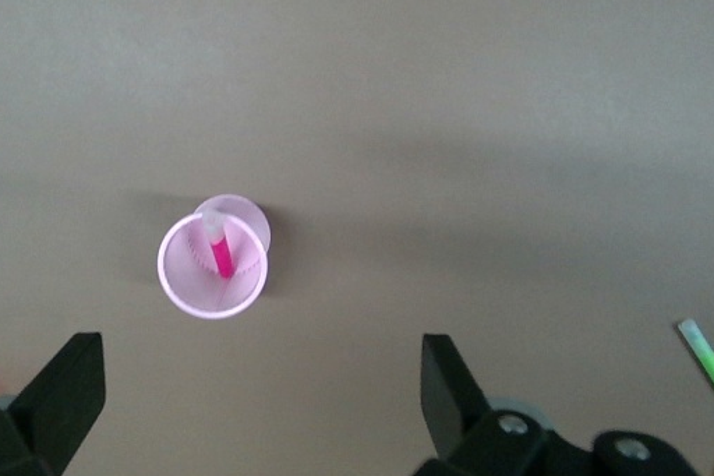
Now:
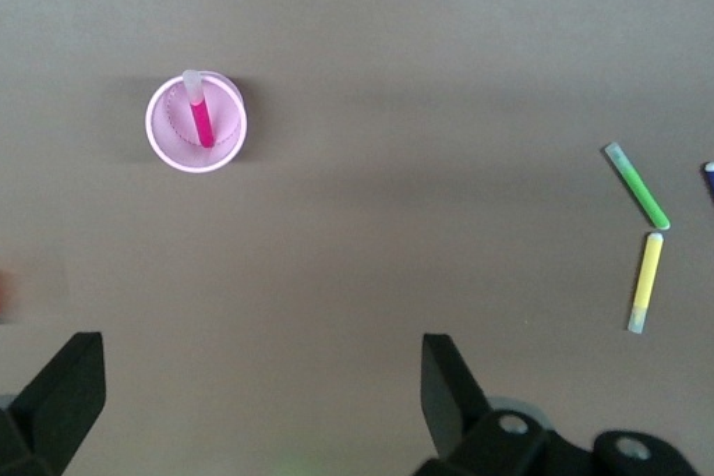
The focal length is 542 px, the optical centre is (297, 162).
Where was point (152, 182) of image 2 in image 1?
[163, 305]
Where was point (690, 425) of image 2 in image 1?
out of view
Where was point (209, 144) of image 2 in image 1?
[229, 278]
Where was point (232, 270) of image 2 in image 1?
[238, 411]
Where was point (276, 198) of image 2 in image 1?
[295, 339]
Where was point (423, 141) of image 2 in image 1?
[465, 295]
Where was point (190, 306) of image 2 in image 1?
[187, 445]
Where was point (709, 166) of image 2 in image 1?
out of view
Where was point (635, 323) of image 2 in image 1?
out of view
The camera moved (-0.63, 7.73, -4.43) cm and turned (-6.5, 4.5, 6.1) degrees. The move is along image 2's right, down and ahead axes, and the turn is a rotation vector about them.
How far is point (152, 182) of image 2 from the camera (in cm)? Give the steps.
In image 1: (163, 305)
Lens distortion: small
Corrected for the turn = (163, 305) rotated by (6.5, -4.5, -6.1) degrees = (134, 259)
Parallax in y = 259 − 182 = 77 px
Pixels from centre = 259 − 162 = 97 px
Depth = (focal length × move down − pixels from centre × move ahead) ÷ parallax = (542 × 7.73 − 97 × (-4.43)) ÷ 77 = (4189.66 − (-429.71)) ÷ 77 = 4619.37 ÷ 77 = 60.0 cm
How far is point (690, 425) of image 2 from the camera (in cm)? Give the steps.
In image 1: out of view, so can't triangulate
Depth ≈ 72.9 cm
